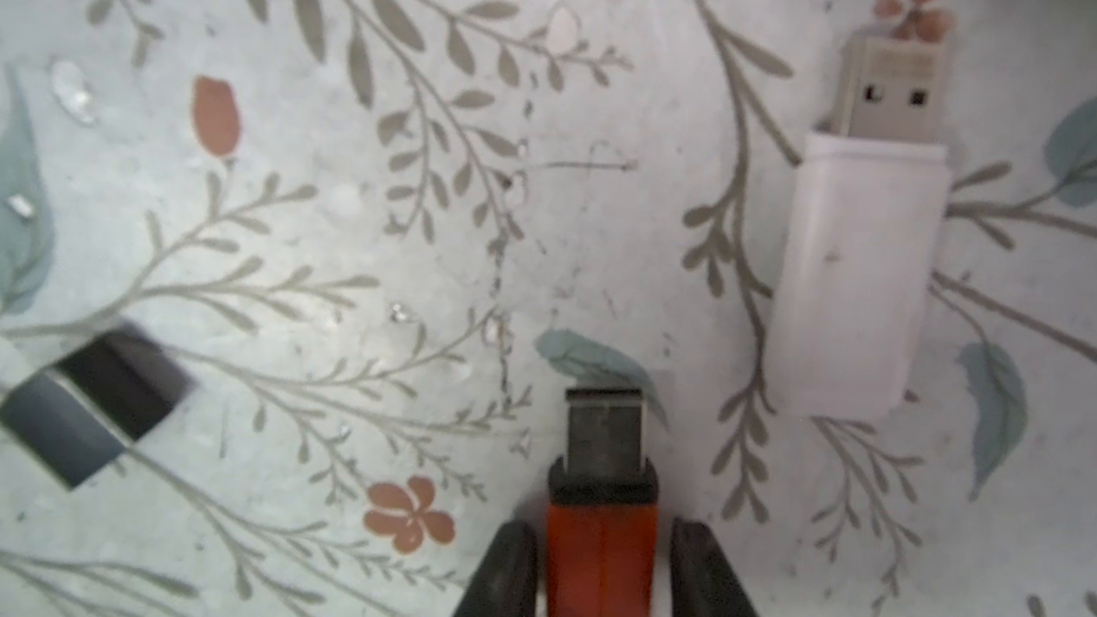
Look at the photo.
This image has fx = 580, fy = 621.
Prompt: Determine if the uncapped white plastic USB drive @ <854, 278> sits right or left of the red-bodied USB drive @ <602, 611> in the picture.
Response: right

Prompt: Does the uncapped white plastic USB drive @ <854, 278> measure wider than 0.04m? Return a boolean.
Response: false

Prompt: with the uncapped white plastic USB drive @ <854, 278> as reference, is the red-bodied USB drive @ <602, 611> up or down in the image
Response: down

